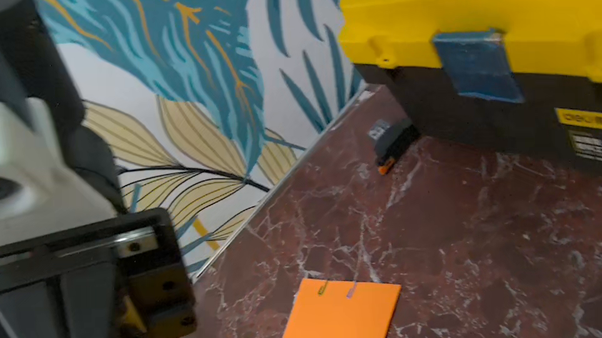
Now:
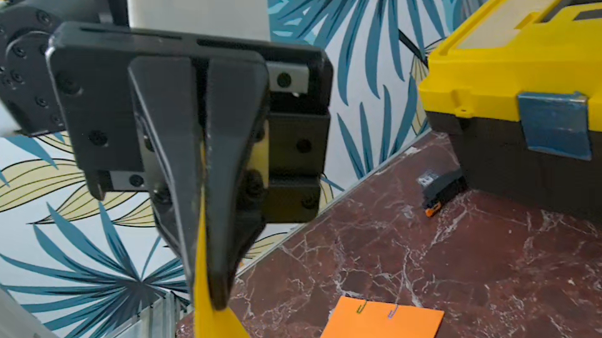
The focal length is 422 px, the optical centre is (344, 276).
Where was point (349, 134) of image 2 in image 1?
[297, 87]
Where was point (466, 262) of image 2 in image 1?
[421, 224]
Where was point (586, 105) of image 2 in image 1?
[502, 45]
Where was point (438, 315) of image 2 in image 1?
[395, 289]
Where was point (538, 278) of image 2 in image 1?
[493, 236]
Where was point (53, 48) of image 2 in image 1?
moved
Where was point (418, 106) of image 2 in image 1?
hidden
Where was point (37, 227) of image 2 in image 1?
hidden
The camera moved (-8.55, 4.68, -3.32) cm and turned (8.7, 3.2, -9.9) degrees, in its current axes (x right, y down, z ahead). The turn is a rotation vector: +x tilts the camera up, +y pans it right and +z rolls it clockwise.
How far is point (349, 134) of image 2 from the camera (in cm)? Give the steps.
Same point in image 1: (297, 87)
Lens distortion: small, but non-square pixels can throw off triangulation
Estimated depth ≈ 77.6 cm
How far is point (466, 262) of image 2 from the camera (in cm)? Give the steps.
Same point in image 1: (421, 224)
Lens distortion: small
Without the rotation = (421, 224) rotated by (-8.7, -3.2, 9.9) degrees = (399, 300)
Disparity in x = 399 − 466 = -67 px
Pixels from centre = 399 − 344 = 55 px
Depth = (focal length × move right − pixels from centre × move ahead) / disparity = (422 × (-8.55) − 55 × (-3.32)) / (-67) = (-3608.1 − (-182.6)) / (-67) = -3425.5 / (-67) = 51.1 cm
